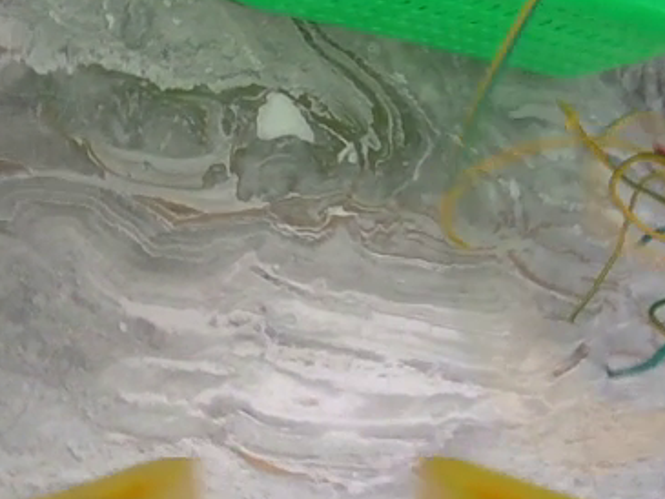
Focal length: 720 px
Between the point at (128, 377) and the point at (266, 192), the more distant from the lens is the point at (266, 192).
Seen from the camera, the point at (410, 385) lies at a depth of 9.7 inches.
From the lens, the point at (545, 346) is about 11.1 inches away.
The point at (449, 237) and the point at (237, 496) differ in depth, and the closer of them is the point at (237, 496).
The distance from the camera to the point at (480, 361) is 10.4 inches.
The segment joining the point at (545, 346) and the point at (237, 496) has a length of 5.4 inches.
